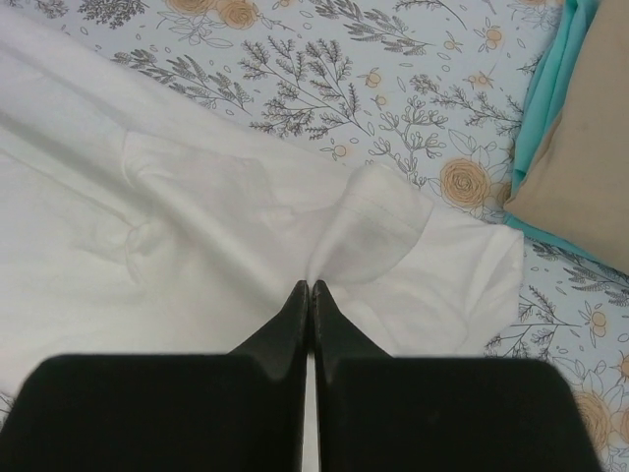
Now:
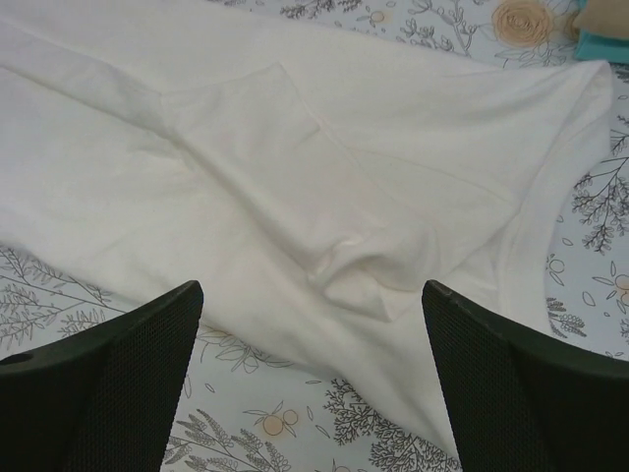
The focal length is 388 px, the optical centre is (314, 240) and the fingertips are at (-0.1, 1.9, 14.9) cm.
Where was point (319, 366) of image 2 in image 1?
out of view
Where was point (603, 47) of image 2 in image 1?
[524, 226]
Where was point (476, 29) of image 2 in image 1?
[425, 181]
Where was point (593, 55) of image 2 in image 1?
[516, 227]
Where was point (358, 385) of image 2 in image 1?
out of view
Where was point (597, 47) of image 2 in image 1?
[519, 225]
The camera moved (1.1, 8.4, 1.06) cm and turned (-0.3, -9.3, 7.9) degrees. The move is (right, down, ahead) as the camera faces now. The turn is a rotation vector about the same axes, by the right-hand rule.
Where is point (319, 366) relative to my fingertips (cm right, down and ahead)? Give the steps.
Match in image 1: out of view, so can't triangulate
Depth by eye ≈ 22.3 cm
Right of the camera = (x - centre x) · depth / focal length = (319 - 314) · 22.3 / 388 = 0.3 cm
Down from the camera = (y - centre y) · depth / focal length = (366 - 240) · 22.3 / 388 = 7.2 cm
Offset = (right, down, depth) - fingertips = (0.3, 7.2, 22.3) - (-0.1, 1.9, 14.9) = (0.4, 5.3, 7.4) cm
Between the fingers? no
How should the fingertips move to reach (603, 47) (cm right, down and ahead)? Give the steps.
Match in image 1: (524, 226)
Lens distortion: small
Corrected for the turn = (524, 226) rotated by (0.3, 9.3, -7.9) degrees = (609, 186)
Parallax in y = 186 - 47 = 139 px
Pixels from centre = 186 - 240 = -54 px
Depth = (focal length · move down - pixels from centre · move ahead) / parallax = (388 · 8.4 - (-54) · 1.06) / 139 = (3259.2 - (-57.24)) / 139 = 3316.44 / 139 = 23.9 cm
Right of the camera ≈ 18.1 cm
Down from the camera ≈ -12.0 cm
Offset = (right, down, depth) - fingertips = (18.1, -12.0, 23.9) - (-0.1, 1.9, 14.9) = (18.2, -13.9, 9.0) cm
Between the fingers? no
